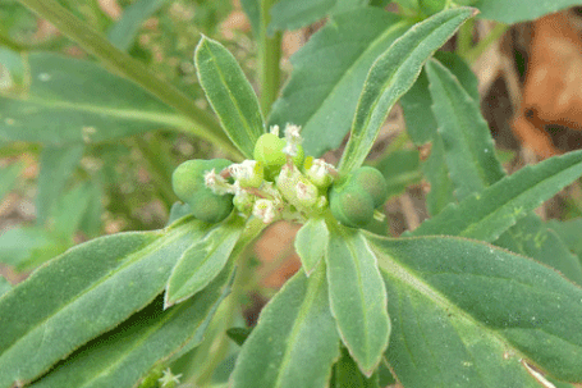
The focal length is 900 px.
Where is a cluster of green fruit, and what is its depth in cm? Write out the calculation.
Location: (278, 187)
Edge pixels: (173, 182), (385, 192)
Apparent size = sqrt((385 - 173)**2 + (192 - 182)**2) = 212 px
Physical size ~ 1.6 cm
Depth = focal length * physical size / apparent size = 900 * 1.6 / 212 = 6.8 cm
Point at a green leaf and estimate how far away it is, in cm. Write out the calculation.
Location: (395, 80)
Edge pixels: (339, 170), (457, 8)
Apparent size = sqrt((457 - 339)**2 + (170 - 8)**2) = 200 px
Physical size ~ 1.5 cm
Depth = focal length * physical size / apparent size = 900 * 1.5 / 200 = 6.8 cm
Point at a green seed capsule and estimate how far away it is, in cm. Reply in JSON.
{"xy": [200, 191], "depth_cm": 6.8}
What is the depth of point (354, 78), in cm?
8.2
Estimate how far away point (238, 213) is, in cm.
7.1
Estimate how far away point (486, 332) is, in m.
0.067
